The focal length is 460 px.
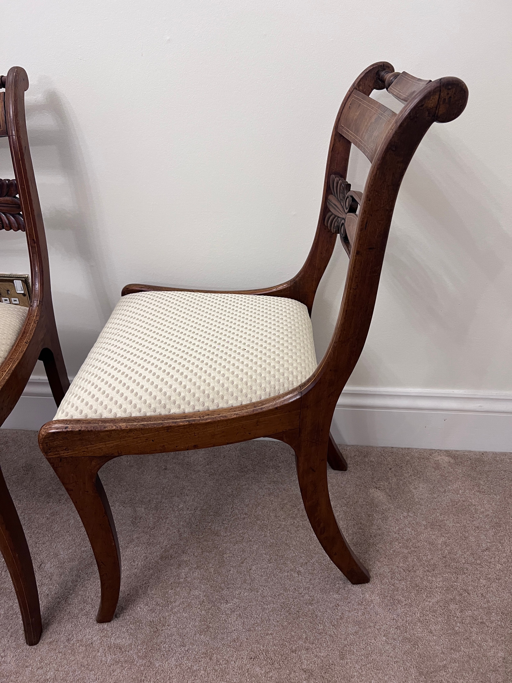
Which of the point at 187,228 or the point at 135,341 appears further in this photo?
the point at 187,228

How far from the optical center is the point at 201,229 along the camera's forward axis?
1045 millimetres

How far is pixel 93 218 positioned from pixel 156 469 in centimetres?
65

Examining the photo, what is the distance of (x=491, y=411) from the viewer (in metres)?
1.21

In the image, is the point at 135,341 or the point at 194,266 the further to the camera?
the point at 194,266

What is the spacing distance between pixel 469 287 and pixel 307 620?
2.58ft

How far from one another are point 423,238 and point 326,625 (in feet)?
2.65

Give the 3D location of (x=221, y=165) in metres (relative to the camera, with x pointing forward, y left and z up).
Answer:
(0.97, 0.07, 0.37)

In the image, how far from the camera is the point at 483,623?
0.88 metres

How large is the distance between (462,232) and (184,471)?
0.88 metres

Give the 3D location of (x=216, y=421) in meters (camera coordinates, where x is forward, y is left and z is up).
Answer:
(0.69, 0.06, -0.12)

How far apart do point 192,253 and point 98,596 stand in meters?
0.75

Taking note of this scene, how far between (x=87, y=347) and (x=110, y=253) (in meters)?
0.29

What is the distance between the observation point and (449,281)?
3.49 ft

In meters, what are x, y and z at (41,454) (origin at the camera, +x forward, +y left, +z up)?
(1.29, 0.60, -0.31)

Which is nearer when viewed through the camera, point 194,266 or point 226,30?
point 226,30

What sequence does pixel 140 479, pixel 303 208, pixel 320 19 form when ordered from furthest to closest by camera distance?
1. pixel 140 479
2. pixel 303 208
3. pixel 320 19

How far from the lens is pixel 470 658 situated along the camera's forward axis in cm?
83

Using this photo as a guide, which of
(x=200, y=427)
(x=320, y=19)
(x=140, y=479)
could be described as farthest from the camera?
(x=140, y=479)

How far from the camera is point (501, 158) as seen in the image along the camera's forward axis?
0.93m

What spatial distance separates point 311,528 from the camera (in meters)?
1.07

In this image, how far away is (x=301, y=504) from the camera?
3.65 feet

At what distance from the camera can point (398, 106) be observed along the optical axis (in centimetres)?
92
